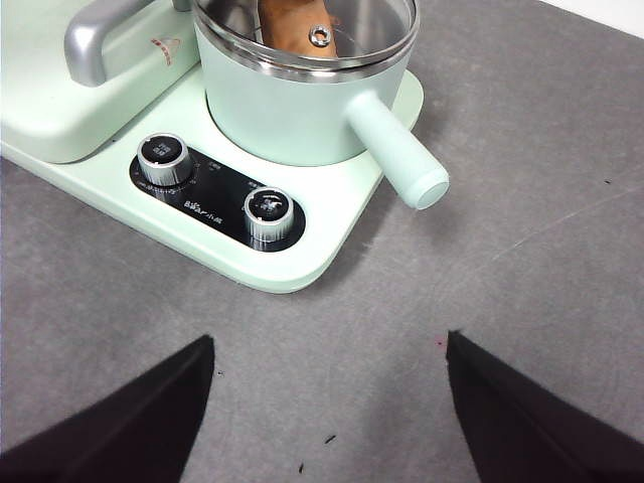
(1) what depth is the spot at column 387, row 162 at
Round it.
Solution: 28 cm.
(2) I need the actual distance from the spot at column 562, row 85 to the spot at column 109, row 139, not the on-screen one. Round it.
Solution: 49 cm.
(3) Pick the farther one: the spot at column 562, row 85 or the spot at column 482, row 203.
Solution: The spot at column 562, row 85.
(4) Can you tell how far the spot at column 585, row 391 is from the camera? Round it.
Solution: 34 cm.
